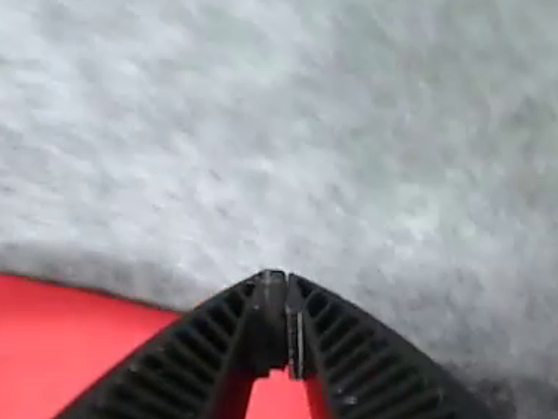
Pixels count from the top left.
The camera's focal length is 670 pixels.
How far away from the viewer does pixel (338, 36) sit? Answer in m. About 0.143 metres.
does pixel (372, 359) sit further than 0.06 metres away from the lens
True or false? True.
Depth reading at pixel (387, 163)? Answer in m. About 0.152 metres.
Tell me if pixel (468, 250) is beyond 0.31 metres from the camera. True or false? False.
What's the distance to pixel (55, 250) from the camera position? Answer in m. About 0.162 metres.
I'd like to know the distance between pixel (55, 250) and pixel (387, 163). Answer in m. About 0.080 metres.
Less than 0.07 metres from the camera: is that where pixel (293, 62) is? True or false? False.
